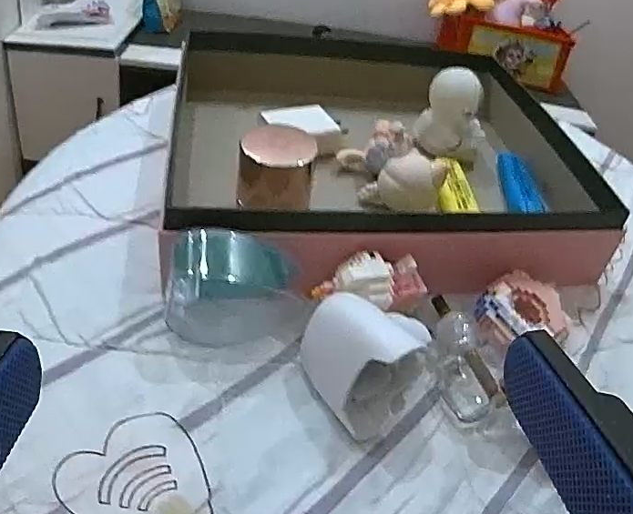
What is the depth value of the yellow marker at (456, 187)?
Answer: roughly 37.9 centimeters
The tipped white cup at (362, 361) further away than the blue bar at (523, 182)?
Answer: no
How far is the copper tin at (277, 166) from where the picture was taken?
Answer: roughly 30.4 centimeters
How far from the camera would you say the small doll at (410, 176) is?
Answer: roughly 34.6 centimeters
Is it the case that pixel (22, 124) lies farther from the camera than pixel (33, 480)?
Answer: yes
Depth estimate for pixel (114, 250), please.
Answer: roughly 30.7 centimeters
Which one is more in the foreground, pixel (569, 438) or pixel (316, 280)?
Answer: pixel (569, 438)
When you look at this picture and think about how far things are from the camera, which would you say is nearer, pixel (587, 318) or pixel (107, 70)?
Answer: pixel (587, 318)
